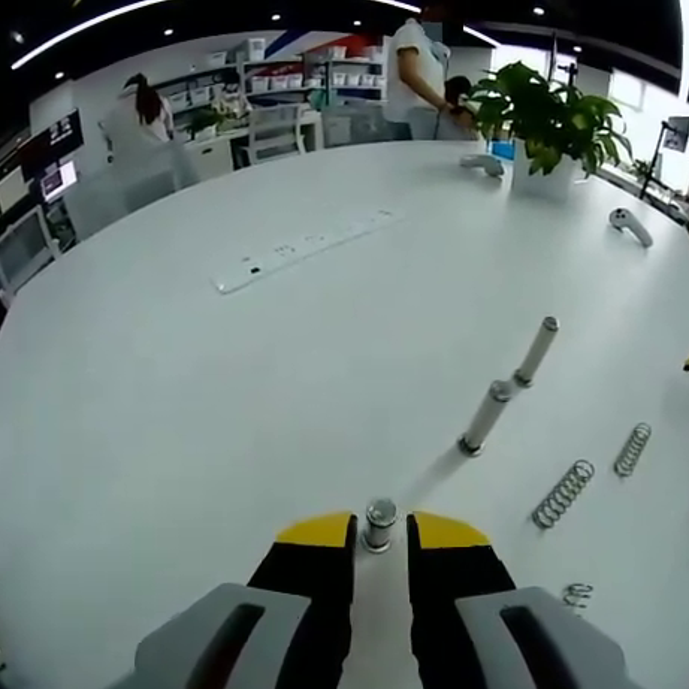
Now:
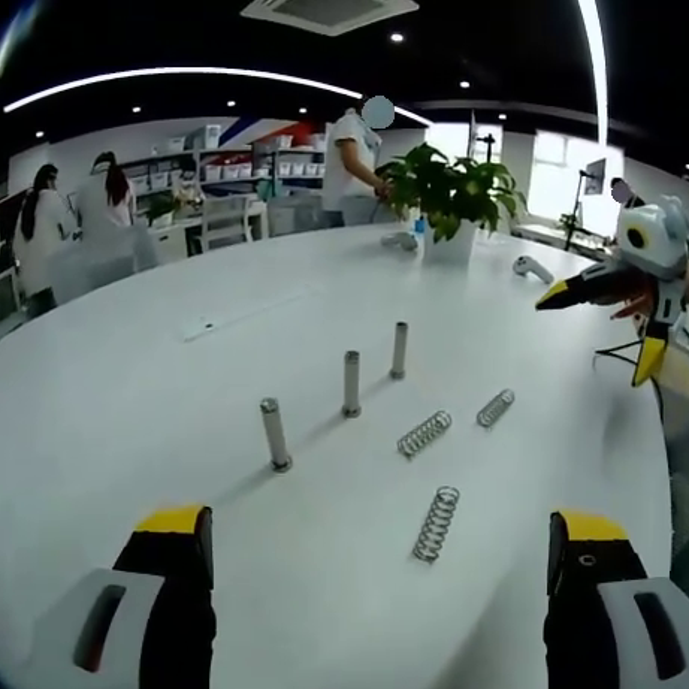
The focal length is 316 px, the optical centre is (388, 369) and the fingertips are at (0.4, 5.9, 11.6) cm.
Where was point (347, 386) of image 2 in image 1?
[471, 422]
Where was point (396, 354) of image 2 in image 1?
[530, 358]
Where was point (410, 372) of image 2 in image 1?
[534, 374]
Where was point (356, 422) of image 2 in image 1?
[477, 462]
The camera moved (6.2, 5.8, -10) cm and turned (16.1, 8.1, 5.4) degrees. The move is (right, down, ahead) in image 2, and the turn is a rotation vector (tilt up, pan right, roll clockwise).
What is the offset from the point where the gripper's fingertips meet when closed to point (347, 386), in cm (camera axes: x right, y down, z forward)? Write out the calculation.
In image 1: (471, 422)
Lens distortion: small
With the camera's turn undone = (471, 422) rotated by (-16.1, -8.1, -5.4) degrees = (439, 511)
Disparity in y = 511 - 386 = 125 px
Pixels from centre = 511 - 369 = 142 px
Depth = (focal length * move down - pixels from centre * move ahead) / disparity = (316 * 5.8 - 142 * (-10)) / 125 = (1832.8 - (-1420)) / 125 = 3252.8 / 125 = 26.0 cm
Right of the camera = (x - centre x) * depth / focal length = (347 - 388) * 26.0 / 316 = -3.4 cm
Down from the camera = (y - centre y) * depth / focal length = (386 - 369) * 26.0 / 316 = 1.4 cm
From the fingertips = (right, down, depth) - fingertips = (-3.4, 1.4, 26.0) - (0.4, 5.9, 11.6) = (-3.8, -4.5, 14.4) cm
Would the fingertips close on that exact spot? no
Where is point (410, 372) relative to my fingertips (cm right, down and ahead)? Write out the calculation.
In image 1: (534, 374)
Lens distortion: too large to triangulate
Depth by eye ~ 33.6 cm
Right of the camera = (x - centre x) * depth / focal length = (410 - 388) * 33.6 / 316 = 2.3 cm
Down from the camera = (y - centre y) * depth / focal length = (372 - 369) * 33.6 / 316 = 0.3 cm
From the fingertips = (right, down, depth) - fingertips = (2.3, 0.3, 33.6) - (0.4, 5.9, 11.6) = (1.9, -5.6, 22.0) cm
Would the fingertips close on that exact spot? no
